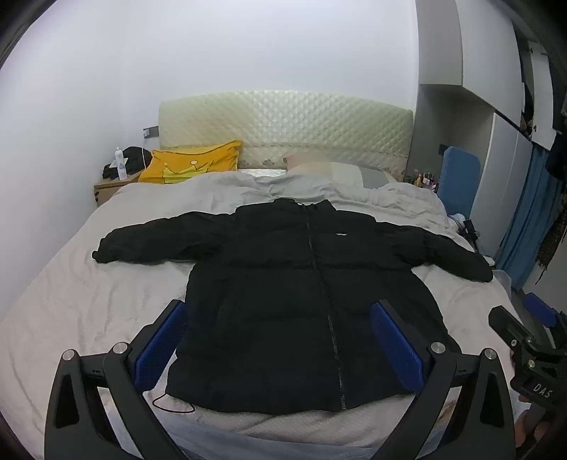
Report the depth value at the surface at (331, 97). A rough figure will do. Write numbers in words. Forty-five inches.
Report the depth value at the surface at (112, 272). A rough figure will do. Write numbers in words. Nineteen inches.
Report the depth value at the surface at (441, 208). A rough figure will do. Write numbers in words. Thirty-seven inches.
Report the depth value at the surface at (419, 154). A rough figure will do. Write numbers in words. Fifty-one inches.
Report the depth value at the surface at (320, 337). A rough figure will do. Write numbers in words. Thirteen inches.
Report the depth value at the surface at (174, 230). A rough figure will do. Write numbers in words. Twenty-two inches.
